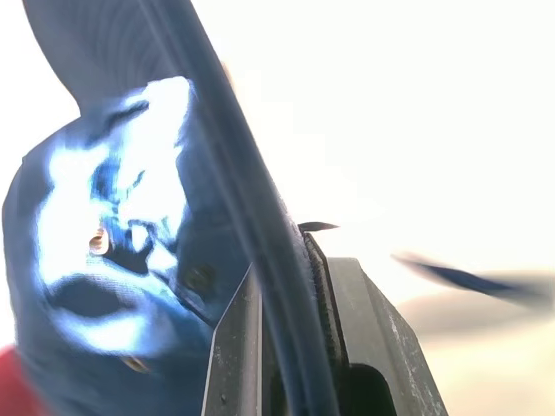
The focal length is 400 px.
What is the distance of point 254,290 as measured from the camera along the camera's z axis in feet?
0.24

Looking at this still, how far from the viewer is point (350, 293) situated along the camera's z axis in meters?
0.07

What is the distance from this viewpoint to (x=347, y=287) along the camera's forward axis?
7.5 cm

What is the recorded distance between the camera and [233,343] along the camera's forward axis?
67mm

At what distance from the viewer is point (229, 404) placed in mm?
59

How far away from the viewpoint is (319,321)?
6.8cm

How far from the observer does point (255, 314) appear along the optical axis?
7.1cm
